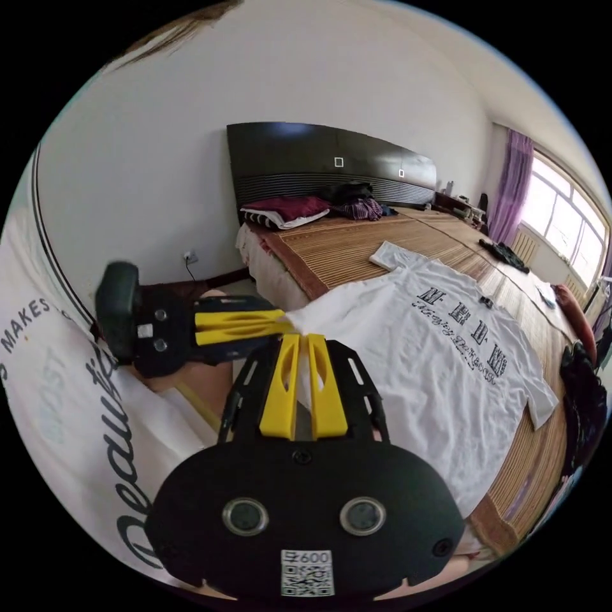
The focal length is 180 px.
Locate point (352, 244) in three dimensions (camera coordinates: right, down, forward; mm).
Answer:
(168, -251, 607)

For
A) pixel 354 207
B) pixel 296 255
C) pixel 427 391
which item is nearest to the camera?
pixel 427 391

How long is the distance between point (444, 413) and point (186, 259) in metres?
1.370

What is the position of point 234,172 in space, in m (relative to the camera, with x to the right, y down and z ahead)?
(-0.385, -0.763, 0.746)

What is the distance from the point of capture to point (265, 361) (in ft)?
0.293

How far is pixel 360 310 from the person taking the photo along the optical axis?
1.191 ft

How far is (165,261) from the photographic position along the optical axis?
0.913m

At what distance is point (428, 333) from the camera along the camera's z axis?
0.325 m

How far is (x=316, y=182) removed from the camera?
3.131 ft

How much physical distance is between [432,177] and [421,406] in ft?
7.045

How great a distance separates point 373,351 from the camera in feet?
0.991

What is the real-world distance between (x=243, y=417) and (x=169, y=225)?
1215mm

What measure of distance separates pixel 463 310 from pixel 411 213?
1041 mm

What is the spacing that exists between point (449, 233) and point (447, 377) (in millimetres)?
1039

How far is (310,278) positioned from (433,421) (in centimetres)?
40.0

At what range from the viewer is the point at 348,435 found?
0.185 ft

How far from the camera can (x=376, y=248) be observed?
1.942ft

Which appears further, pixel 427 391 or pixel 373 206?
pixel 373 206

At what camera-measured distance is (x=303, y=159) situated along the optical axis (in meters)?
0.838

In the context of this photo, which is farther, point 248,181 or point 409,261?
point 248,181

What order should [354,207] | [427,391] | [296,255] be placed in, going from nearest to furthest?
[427,391] → [296,255] → [354,207]

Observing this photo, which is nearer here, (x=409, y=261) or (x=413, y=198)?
(x=409, y=261)

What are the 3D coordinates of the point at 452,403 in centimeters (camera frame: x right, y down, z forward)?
(25.1, 15.3, 22.1)
